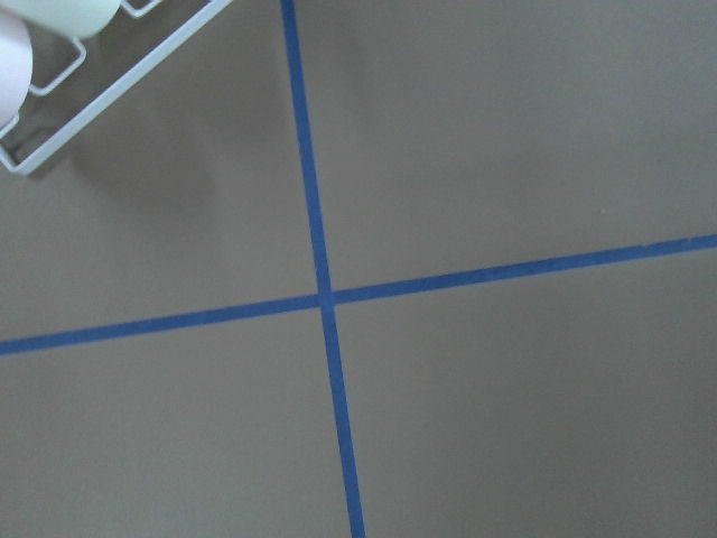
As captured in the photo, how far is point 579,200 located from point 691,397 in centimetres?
16.4

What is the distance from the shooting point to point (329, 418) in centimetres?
37.5

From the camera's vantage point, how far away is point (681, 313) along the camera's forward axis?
0.376m

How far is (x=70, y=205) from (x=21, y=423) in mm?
161

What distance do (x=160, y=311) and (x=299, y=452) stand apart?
14.3cm

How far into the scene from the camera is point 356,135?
14.92 inches

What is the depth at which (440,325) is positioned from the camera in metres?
0.376

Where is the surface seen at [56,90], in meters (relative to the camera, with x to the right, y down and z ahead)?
(-0.220, -0.132, 0.378)

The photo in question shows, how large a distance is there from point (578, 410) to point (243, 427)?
9.50 inches

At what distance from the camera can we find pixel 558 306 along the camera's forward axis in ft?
1.236

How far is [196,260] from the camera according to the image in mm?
377

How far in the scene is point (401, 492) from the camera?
0.374 meters

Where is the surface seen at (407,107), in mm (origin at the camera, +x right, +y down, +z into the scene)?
(35, -120, 380)

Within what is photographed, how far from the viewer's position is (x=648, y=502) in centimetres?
37.4

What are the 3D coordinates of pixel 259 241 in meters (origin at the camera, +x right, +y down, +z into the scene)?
(-0.072, -0.022, 0.377)

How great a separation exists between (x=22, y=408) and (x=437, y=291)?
1.019 feet

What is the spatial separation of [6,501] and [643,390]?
18.38 inches

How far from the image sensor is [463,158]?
0.379 meters
